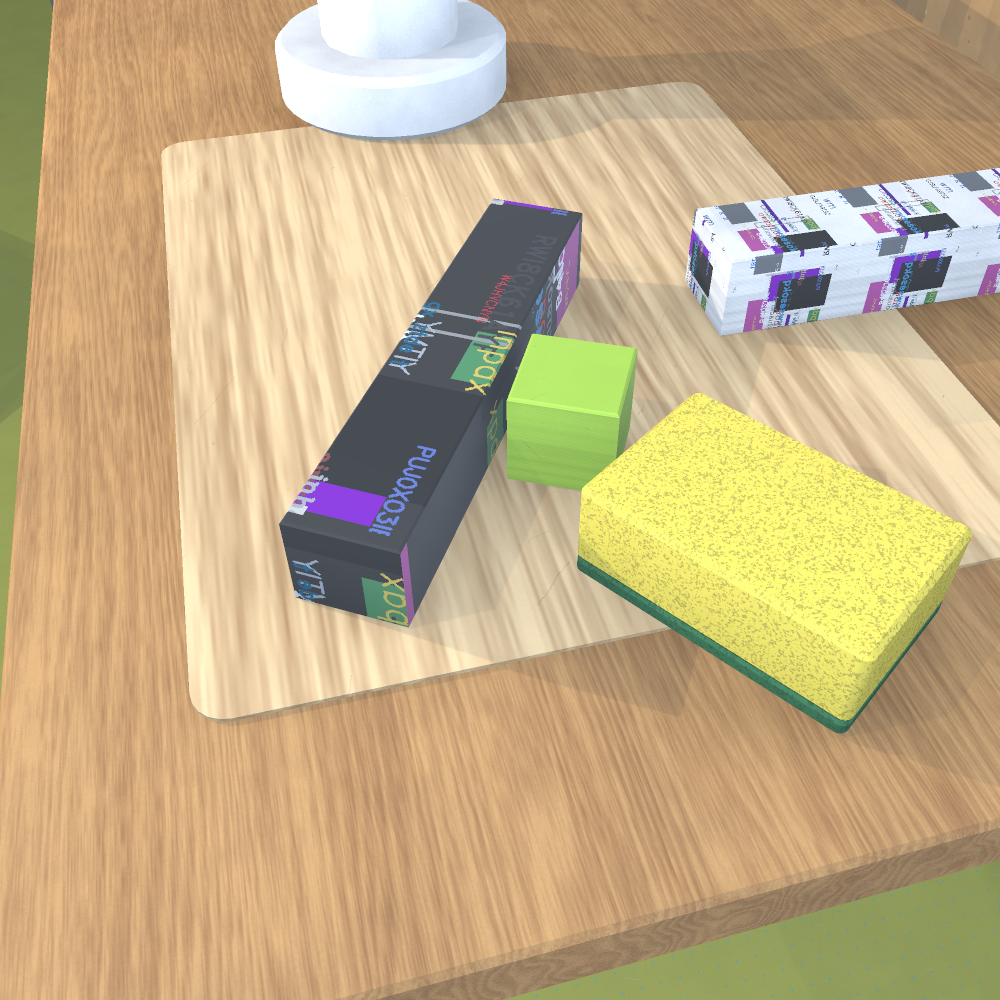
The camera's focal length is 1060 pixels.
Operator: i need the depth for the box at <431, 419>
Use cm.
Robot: 36.4
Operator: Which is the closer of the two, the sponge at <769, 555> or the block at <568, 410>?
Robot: sponge
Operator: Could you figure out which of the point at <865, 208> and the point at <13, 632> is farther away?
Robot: point at <865, 208>
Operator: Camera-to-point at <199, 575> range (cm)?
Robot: 36.5
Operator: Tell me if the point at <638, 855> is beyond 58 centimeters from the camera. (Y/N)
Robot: N
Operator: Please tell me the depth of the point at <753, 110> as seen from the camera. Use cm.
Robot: 61.1
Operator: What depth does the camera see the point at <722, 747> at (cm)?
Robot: 31.8
